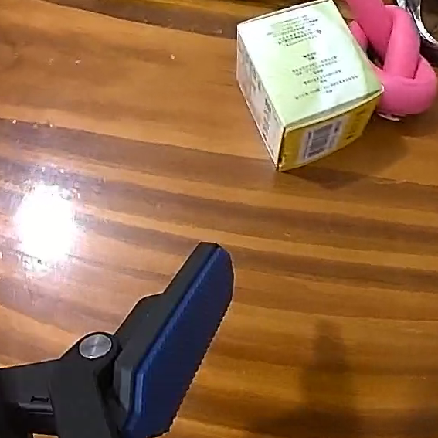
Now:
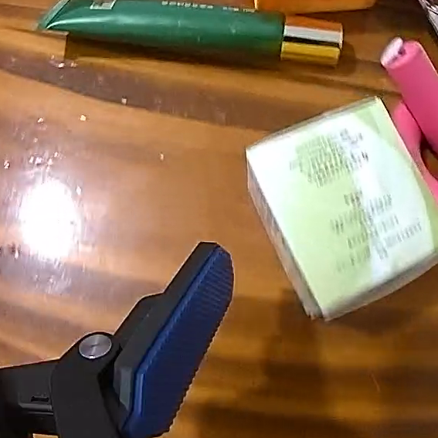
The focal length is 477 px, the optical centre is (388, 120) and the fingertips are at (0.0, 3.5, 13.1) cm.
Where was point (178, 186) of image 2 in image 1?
[184, 78]
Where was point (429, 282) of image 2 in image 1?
[374, 152]
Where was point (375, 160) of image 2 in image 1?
[326, 34]
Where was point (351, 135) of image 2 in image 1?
[310, 18]
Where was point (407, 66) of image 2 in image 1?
out of view
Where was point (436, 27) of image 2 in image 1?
out of view
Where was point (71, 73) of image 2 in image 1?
[105, 3]
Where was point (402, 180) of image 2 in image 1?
[346, 49]
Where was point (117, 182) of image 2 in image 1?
[136, 74]
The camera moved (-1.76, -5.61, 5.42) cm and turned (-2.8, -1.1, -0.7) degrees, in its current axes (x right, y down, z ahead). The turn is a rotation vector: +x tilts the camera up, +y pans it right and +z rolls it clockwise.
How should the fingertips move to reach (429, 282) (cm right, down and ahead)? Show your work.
Match in image 1: (374, 152)
Lens distortion: small
Corrected for the turn = (374, 152) rotated by (2.8, 1.1, 0.7) degrees = (383, 129)
Shift in y = 129 - 282 = -153 px
Pixels from centre = 129 - 120 = 9 px
Depth = (focal length * move down - pixels from centre * move ahead) / shift = (477 * (-5.61) - 9 * 5.42) / (-153) = (-2675.97 - 48.78) / (-153) = -2724.75 / (-153) = 17.8 cm
Right of the camera ≈ 1.6 cm
Down from the camera ≈ 6.3 cm
Offset = (right, down, depth) - fingertips = (1.6, 6.3, 17.8) - (0.0, 3.5, 13.1) = (1.6, 2.8, 4.7) cm
Would the fingertips close on that exact spot? no
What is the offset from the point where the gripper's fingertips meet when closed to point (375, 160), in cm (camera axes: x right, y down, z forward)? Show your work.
Match in image 1: (326, 34)
Lens distortion: small
Corrected for the turn = (326, 34) rotated by (2.8, 1.1, 0.7) degrees = (336, 9)
Shift in y = 9 - 160 = -151 px
Pixels from centre = 9 - 120 = -111 px
Depth = (focal length * move down - pixels from centre * move ahead) / shift = (477 * (-5.61) - (-111) * 5.42) / (-151) = (-2675.97 - (-601.62)) / (-151) = -2074.35 / (-151) = 13.7 cm
Right of the camera = (x - centre x) * depth / focal length = (375 - 388) * 13.7 / 477 = -0.4 cm
Down from the camera = (y - centre y) * depth / focal length = (160 - 120) * 13.7 / 477 = 1.1 cm
Offset = (right, down, depth) - fingertips = (-0.4, 1.1, 13.7) - (0.0, 3.5, 13.1) = (-0.4, -2.4, 0.6) cm
Would the fingertips close on that exact spot? no
